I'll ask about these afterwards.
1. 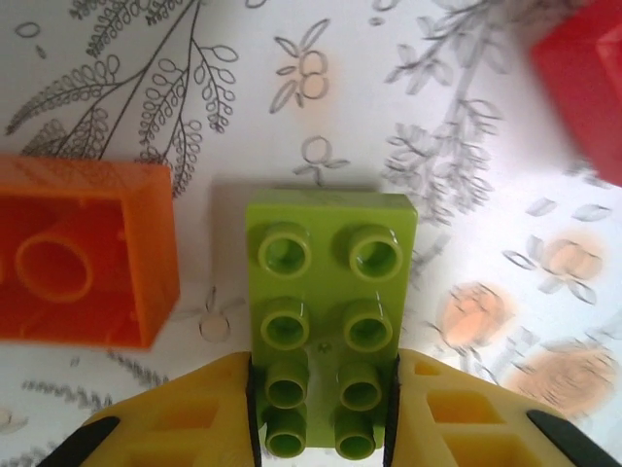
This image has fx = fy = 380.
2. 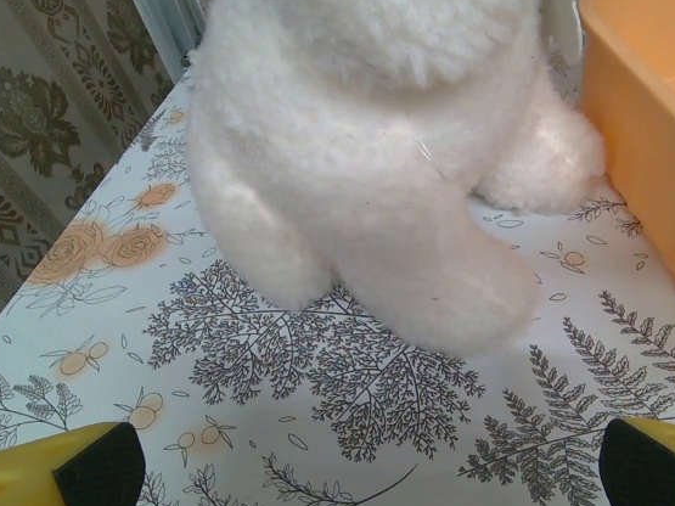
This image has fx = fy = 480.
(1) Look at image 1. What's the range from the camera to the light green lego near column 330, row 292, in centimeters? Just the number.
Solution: 7.5
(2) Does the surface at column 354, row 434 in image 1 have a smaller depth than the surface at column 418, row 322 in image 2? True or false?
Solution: true
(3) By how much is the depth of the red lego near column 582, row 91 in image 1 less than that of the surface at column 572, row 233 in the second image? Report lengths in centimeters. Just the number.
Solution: 13.7
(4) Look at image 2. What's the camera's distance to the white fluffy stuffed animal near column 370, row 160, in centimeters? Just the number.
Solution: 12.5
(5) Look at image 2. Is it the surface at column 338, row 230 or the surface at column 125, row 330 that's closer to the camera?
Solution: surface at column 338, row 230
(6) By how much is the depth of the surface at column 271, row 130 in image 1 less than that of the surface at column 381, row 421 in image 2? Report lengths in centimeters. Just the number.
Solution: 8.3
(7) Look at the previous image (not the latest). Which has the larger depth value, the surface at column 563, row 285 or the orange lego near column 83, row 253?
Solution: surface at column 563, row 285
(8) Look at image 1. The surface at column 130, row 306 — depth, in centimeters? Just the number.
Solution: 7.5
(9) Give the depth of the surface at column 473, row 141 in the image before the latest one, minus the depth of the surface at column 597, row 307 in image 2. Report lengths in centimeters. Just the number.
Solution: -9.5
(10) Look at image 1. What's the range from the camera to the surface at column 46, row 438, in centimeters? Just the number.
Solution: 11.3
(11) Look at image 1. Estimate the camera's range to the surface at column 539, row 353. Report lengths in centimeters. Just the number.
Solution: 10.1
